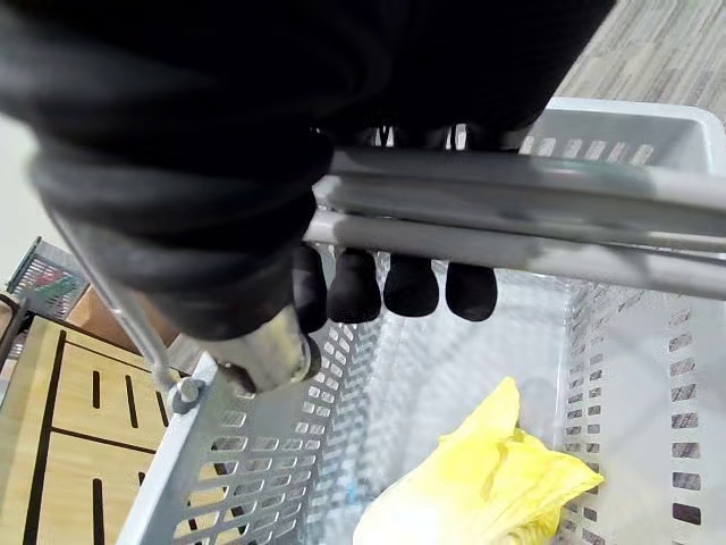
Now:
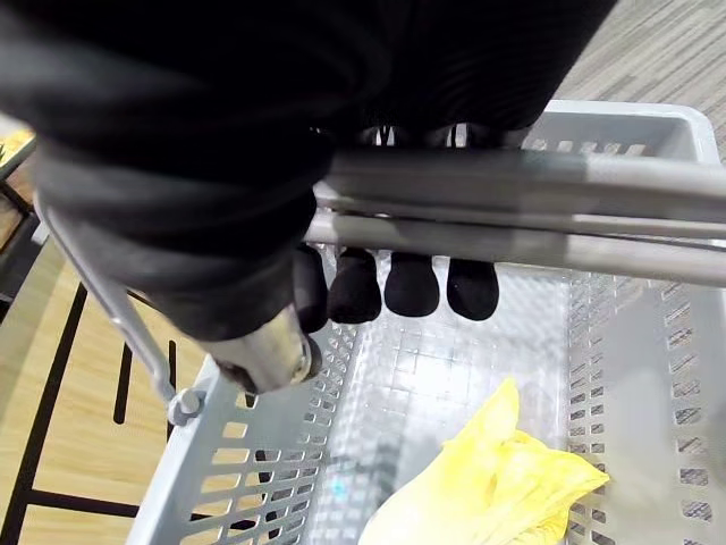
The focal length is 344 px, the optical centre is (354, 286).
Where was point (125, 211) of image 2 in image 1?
on the gripper
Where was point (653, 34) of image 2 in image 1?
hidden
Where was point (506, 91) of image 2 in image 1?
on the gripper
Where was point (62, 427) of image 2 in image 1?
out of view
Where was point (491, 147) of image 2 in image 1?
on the gripper
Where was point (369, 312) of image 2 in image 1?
on the gripper
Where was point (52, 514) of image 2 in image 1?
out of view
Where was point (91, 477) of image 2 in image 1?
out of view
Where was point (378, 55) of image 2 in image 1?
on the gripper
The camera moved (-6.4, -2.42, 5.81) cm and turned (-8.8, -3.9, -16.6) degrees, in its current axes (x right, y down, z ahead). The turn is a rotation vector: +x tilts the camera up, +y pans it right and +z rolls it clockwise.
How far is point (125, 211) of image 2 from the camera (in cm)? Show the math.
In image 1: it moves with the camera, so can't triangulate
Estimated depth ~ 5.1 cm
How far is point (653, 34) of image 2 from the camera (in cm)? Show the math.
In image 1: hidden, so can't triangulate
Estimated depth ~ 79.6 cm
